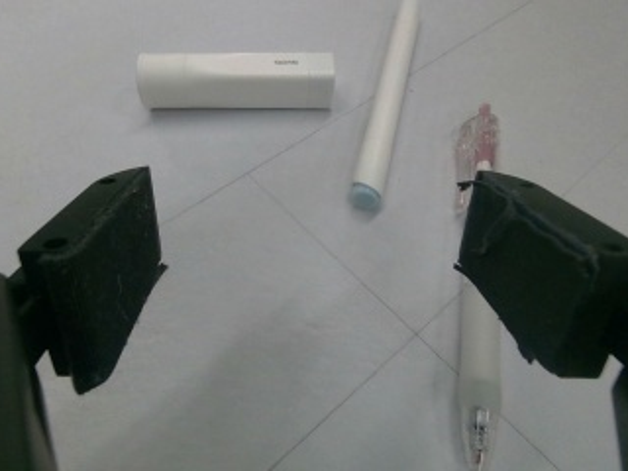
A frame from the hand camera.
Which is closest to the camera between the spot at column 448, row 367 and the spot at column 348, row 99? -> The spot at column 448, row 367.
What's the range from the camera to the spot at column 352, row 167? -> 18.5 centimetres.
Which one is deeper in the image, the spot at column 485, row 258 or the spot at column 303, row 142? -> The spot at column 303, row 142.
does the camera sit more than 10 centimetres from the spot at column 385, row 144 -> Yes.
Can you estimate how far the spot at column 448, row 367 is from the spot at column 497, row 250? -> 5.9 centimetres.
